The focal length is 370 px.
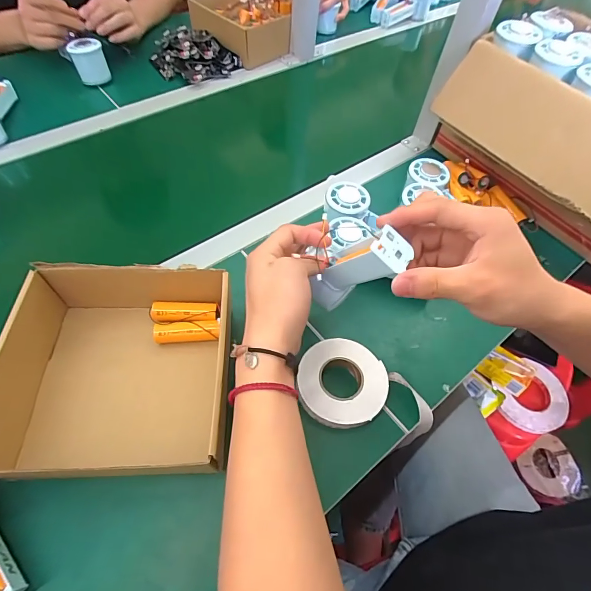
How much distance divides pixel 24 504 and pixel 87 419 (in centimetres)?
7.9

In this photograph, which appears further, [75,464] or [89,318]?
[89,318]

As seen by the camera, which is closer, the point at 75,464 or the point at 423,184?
the point at 75,464

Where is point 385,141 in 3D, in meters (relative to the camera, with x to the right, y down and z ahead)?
(0.551, -0.936, 2.266)

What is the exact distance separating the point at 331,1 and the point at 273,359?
905 millimetres

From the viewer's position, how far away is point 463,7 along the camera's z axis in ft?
1.613

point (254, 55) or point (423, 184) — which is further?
point (254, 55)

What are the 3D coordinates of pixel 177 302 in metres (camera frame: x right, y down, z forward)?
(-0.135, 0.008, 0.425)

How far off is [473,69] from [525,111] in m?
0.091

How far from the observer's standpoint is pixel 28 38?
67.9cm

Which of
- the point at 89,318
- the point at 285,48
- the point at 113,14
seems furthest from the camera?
the point at 285,48

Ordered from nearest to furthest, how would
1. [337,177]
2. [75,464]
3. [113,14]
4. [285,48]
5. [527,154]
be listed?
[75,464] → [527,154] → [337,177] → [113,14] → [285,48]

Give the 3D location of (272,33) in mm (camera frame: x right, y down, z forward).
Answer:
(-46, -524, 743)

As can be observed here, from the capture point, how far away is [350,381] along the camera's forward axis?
38.7 centimetres

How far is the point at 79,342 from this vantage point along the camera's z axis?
405 mm

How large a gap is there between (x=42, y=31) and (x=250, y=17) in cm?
38.3

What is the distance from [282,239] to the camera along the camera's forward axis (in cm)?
33.6

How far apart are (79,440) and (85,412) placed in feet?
0.090

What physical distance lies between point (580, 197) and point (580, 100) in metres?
0.120

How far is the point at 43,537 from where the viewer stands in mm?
313

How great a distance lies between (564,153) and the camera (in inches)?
17.80

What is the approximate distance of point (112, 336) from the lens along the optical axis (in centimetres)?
41.2

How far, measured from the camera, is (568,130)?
0.452 meters
